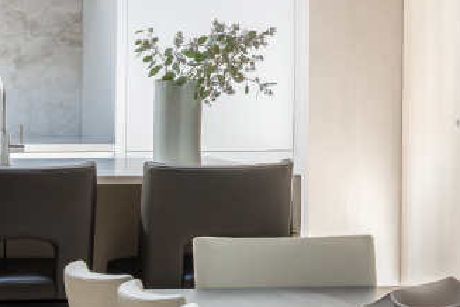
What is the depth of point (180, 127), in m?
6.152
